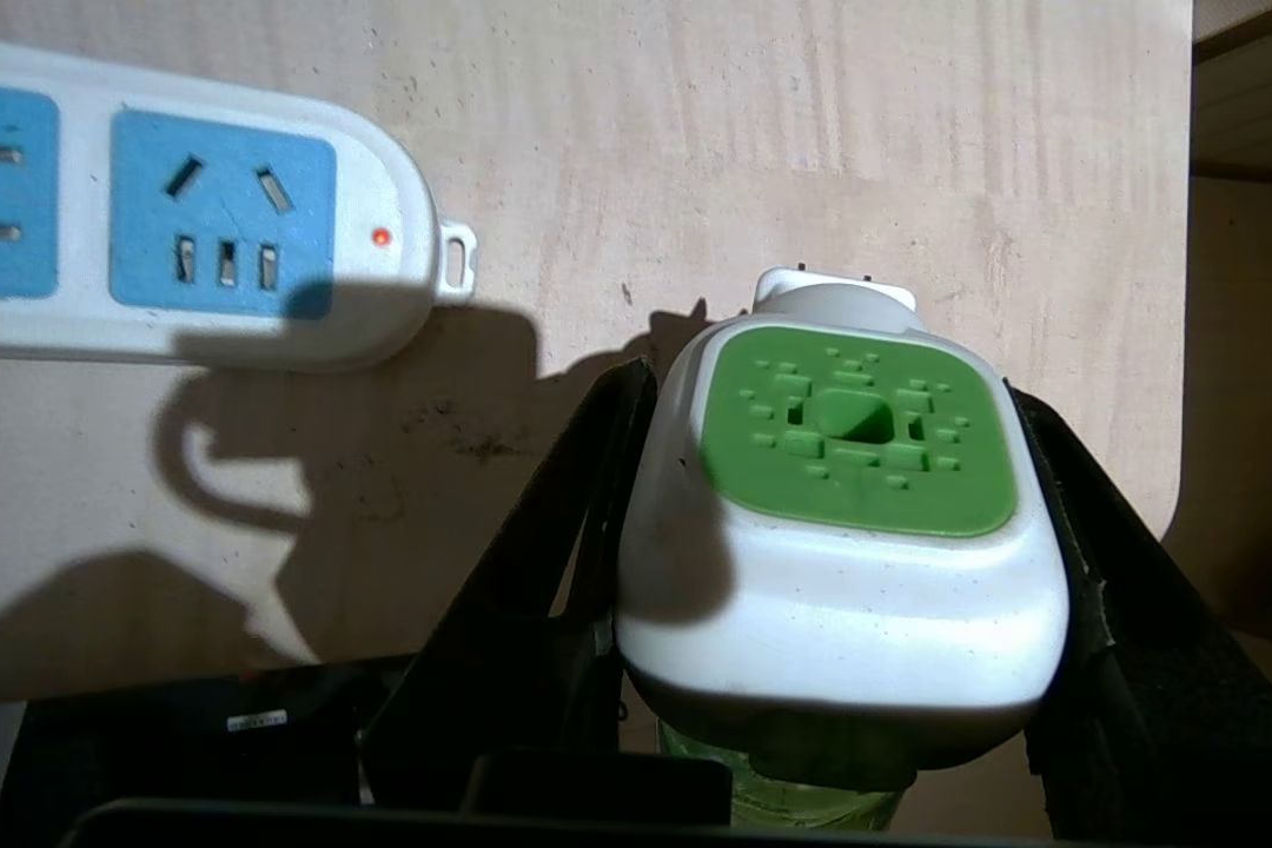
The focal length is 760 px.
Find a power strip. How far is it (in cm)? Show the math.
Position in the image: (222, 233)
Endpoints: (225, 364), (238, 88)
Span in pixels = √((238 − 225)² + (364 − 88)²) = 276 px
Actual span ≈ 5.2 cm
Depth = focal length × actual span ÷ span in pixels = 760 × 5.2 ÷ 276 = 14.3 cm
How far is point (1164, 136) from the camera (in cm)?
26.8
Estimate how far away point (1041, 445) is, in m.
0.097
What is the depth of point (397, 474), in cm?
18.3
